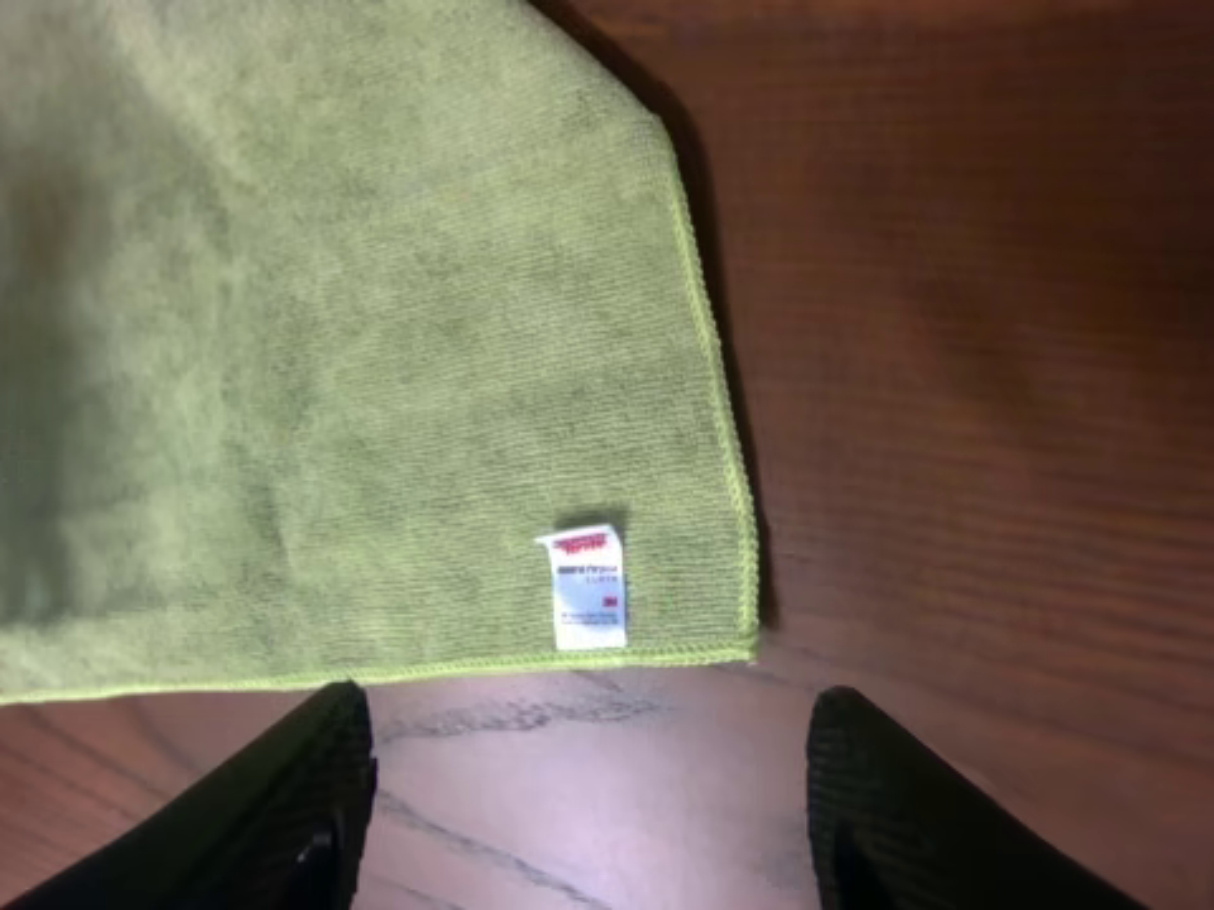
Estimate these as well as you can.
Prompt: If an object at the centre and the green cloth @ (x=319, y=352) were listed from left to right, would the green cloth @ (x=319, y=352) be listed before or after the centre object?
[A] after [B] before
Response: B

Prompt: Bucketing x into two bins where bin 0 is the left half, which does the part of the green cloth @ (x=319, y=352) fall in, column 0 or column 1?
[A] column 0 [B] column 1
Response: A

